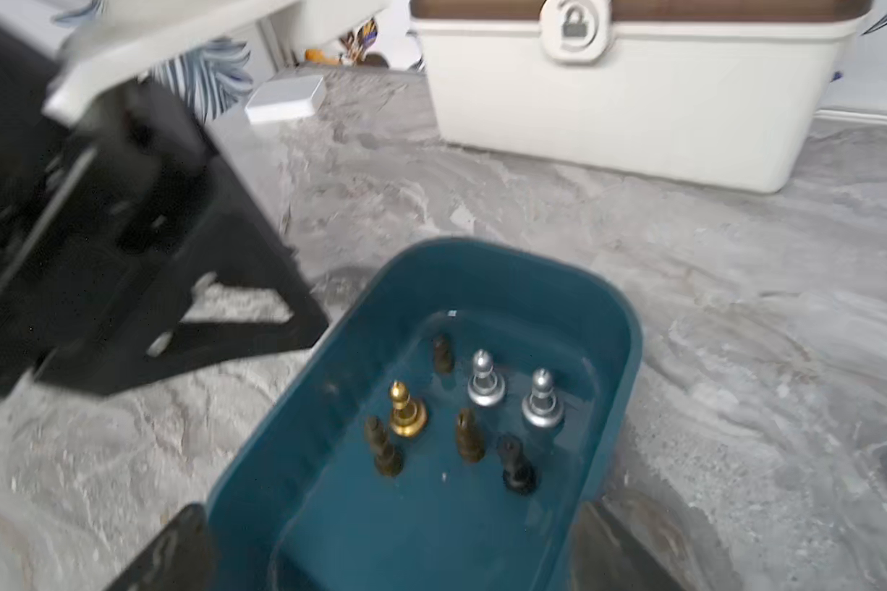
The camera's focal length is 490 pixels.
**Question:** Please estimate the fingertips' distance from the glossy teal storage box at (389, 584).
**Answer:** 7.8 inches

